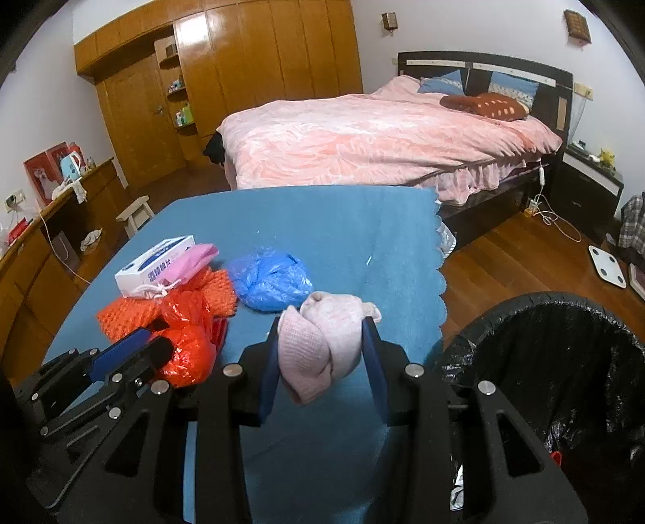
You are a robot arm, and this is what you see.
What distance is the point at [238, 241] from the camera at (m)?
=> 0.341 meters.
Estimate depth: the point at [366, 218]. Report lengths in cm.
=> 33.6 centimeters.
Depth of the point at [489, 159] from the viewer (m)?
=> 0.740 meters.
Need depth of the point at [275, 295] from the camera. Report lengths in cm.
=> 22.0 centimeters.
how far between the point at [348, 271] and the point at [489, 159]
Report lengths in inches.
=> 34.9 inches.
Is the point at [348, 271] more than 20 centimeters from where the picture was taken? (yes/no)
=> Yes.
